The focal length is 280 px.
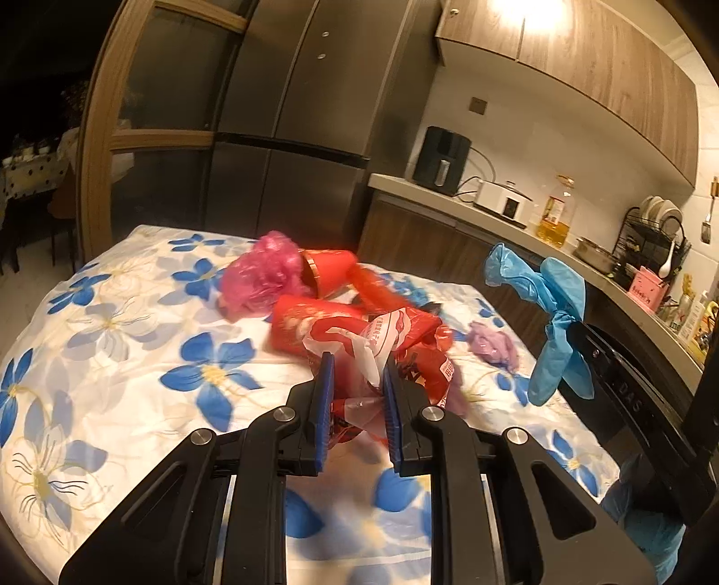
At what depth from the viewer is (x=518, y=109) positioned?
1056mm

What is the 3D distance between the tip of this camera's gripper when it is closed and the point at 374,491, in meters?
0.111

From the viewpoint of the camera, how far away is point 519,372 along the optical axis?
1.169 ft

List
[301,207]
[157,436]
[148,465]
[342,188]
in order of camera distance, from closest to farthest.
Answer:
[148,465]
[157,436]
[342,188]
[301,207]

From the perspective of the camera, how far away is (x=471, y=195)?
1189mm

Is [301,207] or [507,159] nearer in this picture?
[301,207]

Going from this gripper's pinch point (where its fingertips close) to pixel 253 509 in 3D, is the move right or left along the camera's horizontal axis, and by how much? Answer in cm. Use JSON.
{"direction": "left", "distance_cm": 2.2}

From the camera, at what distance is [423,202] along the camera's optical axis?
2.986 feet

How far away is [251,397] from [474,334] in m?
0.300

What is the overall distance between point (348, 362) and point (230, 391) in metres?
0.134

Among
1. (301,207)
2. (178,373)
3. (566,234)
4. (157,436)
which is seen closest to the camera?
(157,436)

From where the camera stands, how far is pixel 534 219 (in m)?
1.236

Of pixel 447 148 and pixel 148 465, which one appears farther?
pixel 447 148

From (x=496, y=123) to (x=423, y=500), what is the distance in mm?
1596

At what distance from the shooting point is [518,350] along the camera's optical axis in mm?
427

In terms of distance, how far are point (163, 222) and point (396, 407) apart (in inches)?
54.51

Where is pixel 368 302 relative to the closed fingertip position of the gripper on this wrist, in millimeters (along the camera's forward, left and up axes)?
(122, -10, 27)

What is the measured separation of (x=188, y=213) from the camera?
115.3 cm

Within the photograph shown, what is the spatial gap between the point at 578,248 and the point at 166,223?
2046 millimetres

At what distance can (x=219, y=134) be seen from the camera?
96.2 centimetres

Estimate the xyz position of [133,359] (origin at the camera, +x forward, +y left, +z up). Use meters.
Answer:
(0.179, 0.196, -0.057)

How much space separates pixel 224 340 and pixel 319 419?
20.9 cm

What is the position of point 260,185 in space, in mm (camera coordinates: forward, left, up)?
(966, 373, 418)

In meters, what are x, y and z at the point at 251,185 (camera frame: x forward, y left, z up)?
(0.979, 0.419, 0.430)

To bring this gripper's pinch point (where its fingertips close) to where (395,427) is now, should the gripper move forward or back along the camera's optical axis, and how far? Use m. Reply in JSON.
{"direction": "back", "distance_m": 0.055}

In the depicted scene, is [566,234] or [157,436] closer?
[157,436]

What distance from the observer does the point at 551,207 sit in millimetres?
1024
